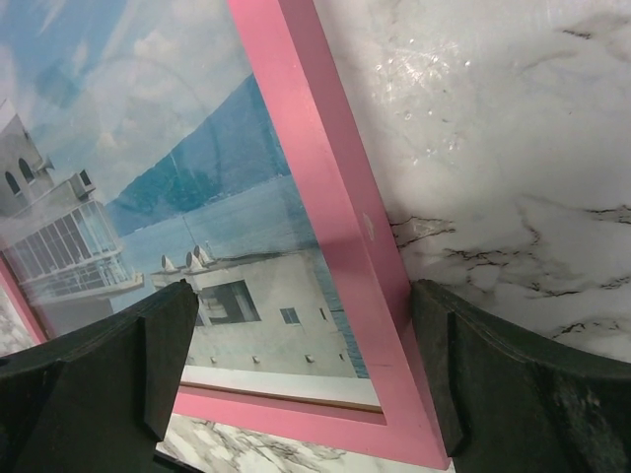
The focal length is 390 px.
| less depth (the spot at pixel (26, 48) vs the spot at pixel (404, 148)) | spot at pixel (404, 148) |
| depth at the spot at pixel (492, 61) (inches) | 4.4 |
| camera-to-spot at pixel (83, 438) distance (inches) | 3.1 |
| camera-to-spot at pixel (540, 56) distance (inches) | 4.1 |
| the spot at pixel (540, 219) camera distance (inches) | 4.7 |
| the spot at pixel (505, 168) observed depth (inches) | 4.7 |
